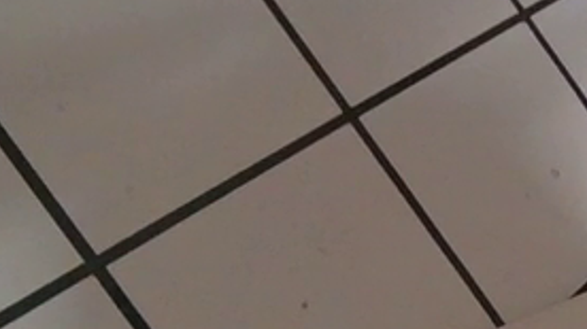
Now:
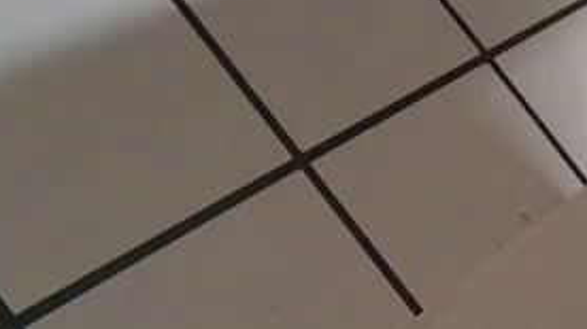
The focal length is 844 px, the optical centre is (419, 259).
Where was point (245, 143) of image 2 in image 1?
[300, 97]
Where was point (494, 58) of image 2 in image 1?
[531, 17]
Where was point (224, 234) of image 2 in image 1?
[280, 183]
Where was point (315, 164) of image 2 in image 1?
[363, 118]
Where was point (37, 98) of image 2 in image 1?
[111, 52]
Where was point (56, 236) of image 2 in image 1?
[131, 183]
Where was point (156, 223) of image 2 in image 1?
[219, 172]
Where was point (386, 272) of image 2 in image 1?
[425, 222]
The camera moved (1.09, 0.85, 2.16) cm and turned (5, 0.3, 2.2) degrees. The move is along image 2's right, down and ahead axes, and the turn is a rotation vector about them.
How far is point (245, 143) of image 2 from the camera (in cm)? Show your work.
Same point in image 1: (300, 97)
Lens distortion: small
Without the rotation = (300, 97) rotated by (-5, -0.3, -2.2) degrees = (292, 177)
Disparity in x = 292 - 245 = 47 px
Pixels from centre = 292 - 419 = -127 px
Depth = (focal length × move right - pixels from centre × move ahead) / disparity = (844 × 1.09 - (-127) × 2.16) / 47 = (919.96 - (-274.32)) / 47 = 1194.28 / 47 = 25.4 cm
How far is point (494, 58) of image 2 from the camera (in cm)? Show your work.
Same point in image 1: (531, 17)
Lens distortion: small
Without the rotation = (531, 17) rotated by (-5, -0.3, -2.2) degrees = (516, 91)
Disparity in y = 91 - 58 = 33 px
Pixels from centre = 91 - 259 = -168 px
Depth = (focal length × move down - pixels from centre × move ahead) / disparity = (844 × 0.85 - (-168) × 2.16) / 33 = (717.4 - (-362.88)) / 33 = 1080.28 / 33 = 32.7 cm
